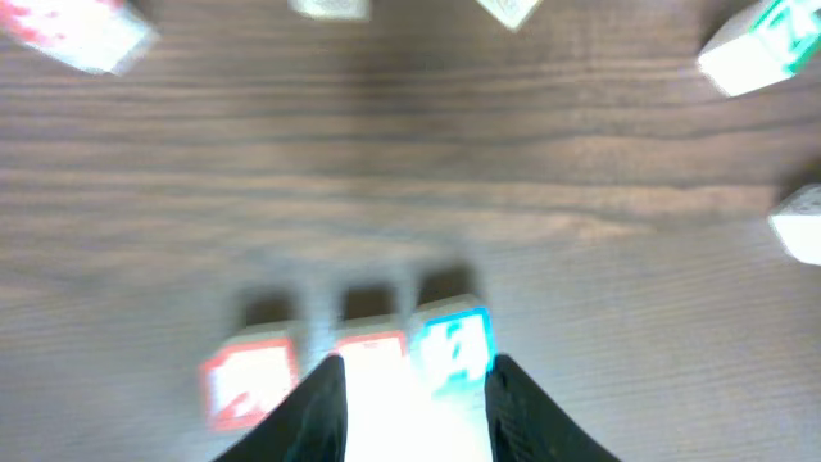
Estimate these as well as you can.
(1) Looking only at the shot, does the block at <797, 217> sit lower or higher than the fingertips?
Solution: higher
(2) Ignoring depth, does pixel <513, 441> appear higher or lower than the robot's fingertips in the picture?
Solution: lower
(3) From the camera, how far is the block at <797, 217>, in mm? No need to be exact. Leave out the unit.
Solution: 210
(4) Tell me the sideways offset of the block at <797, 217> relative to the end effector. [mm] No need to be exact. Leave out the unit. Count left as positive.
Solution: -196
